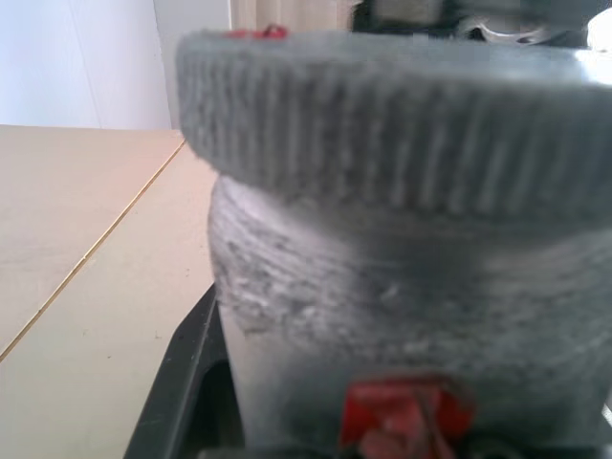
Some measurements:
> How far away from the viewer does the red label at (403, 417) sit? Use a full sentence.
The red label at (403, 417) has a depth from the camera of 0.058 m.
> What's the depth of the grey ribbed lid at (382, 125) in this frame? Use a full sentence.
Seen from the camera, the grey ribbed lid at (382, 125) lies at a depth of 0.050 m.
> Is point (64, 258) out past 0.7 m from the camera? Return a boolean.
false
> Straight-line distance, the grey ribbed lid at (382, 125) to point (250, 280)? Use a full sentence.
A straight line from the grey ribbed lid at (382, 125) to point (250, 280) would be 0.034 m long.
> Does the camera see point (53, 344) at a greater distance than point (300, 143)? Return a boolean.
true
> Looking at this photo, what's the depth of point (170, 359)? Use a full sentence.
Seen from the camera, point (170, 359) lies at a depth of 0.068 m.
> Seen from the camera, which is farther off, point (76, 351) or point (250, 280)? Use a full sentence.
Comparing point (76, 351) with point (250, 280), the object at greater depth is point (76, 351).
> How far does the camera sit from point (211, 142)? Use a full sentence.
The estimated depth of point (211, 142) from the camera is 0.062 m.
